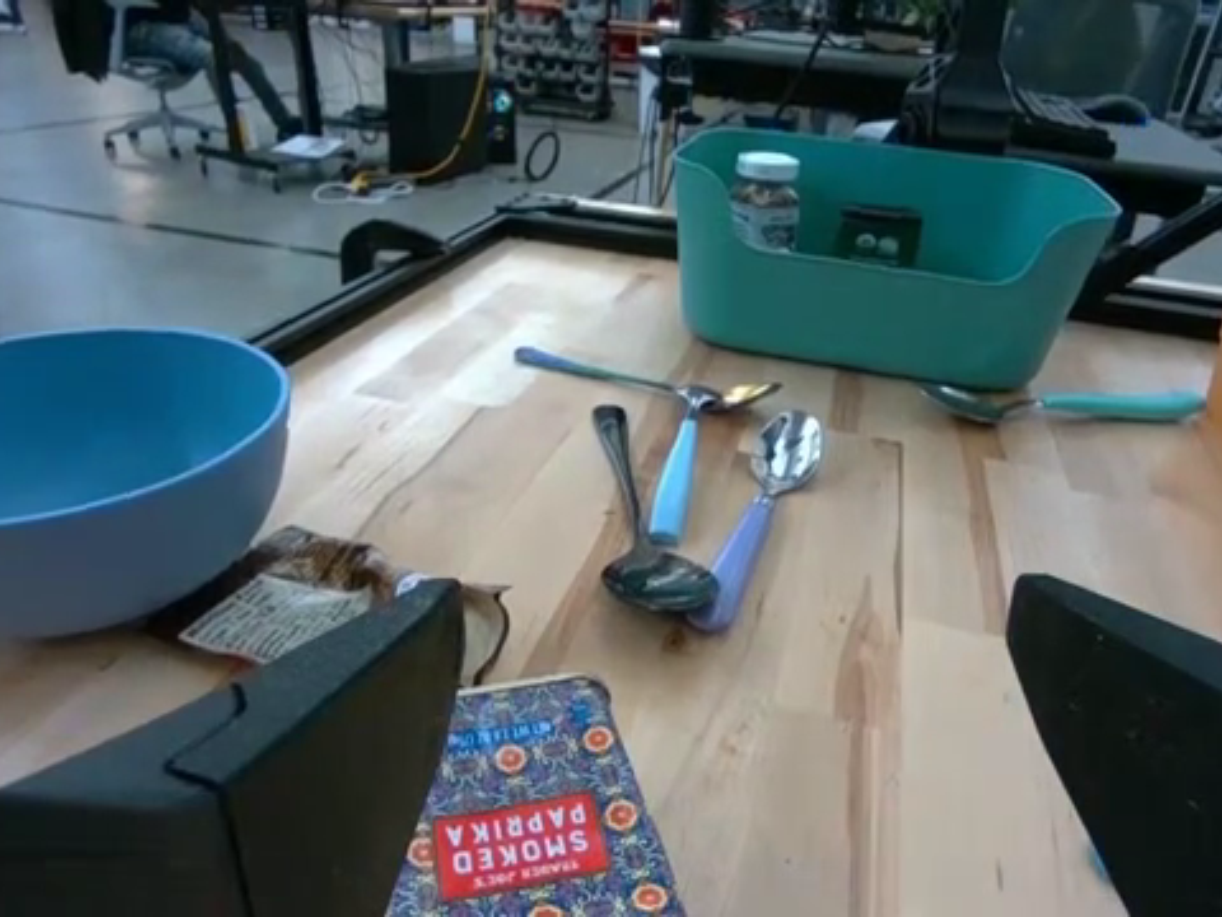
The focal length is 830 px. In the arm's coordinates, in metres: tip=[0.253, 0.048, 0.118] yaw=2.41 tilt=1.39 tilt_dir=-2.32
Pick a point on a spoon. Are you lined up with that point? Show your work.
Spoon: pixel (665, 584)
Spot straight below the gripper: below the picture
Offset right in the picture ~ -0.001 m
Offset up in the picture ~ 0.163 m
Picture right, in the arm's axes = (cos(yaw), sin(yaw)) = (cos(2.41), sin(2.41)) = (-0.744, 0.668)
Picture up, in the arm's axes = (-sin(yaw), cos(yaw)) = (-0.668, -0.744)
Move = offset right * picture right + offset up * picture up = -0.001 * (-0.744, 0.668) + 0.163 * (-0.668, -0.744) = (-0.108, -0.122) m
Target = tip + move = (0.253, 0.048) + (-0.108, -0.122) = (0.145, -0.074) m
Length of the move = sqrt((-0.108)**2 + (-0.122)**2) = 0.163 m
Lined up (within 0.02 m)? 0.163 >= 0.02, so no
